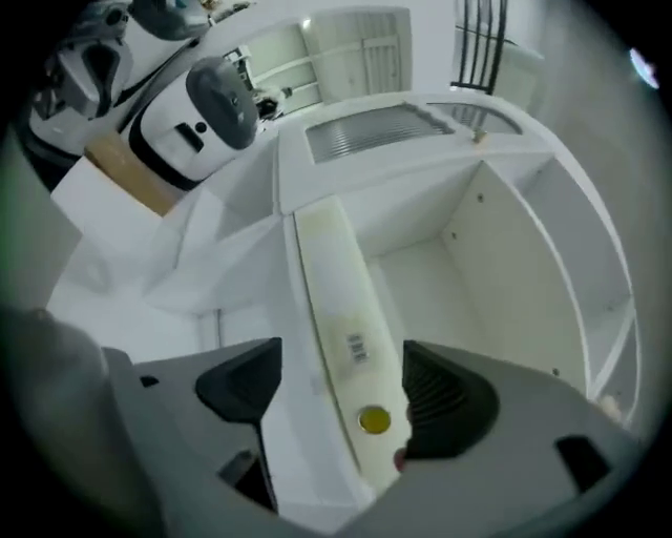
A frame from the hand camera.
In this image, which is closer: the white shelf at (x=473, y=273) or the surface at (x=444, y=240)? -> The white shelf at (x=473, y=273)
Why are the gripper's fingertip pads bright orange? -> The fingertip pads are actually black, not orange.
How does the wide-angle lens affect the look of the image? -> Fisheye distortion with dark corners
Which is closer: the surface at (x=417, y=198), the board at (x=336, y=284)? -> The board at (x=336, y=284)
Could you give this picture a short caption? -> Gripper reaching over white furniture
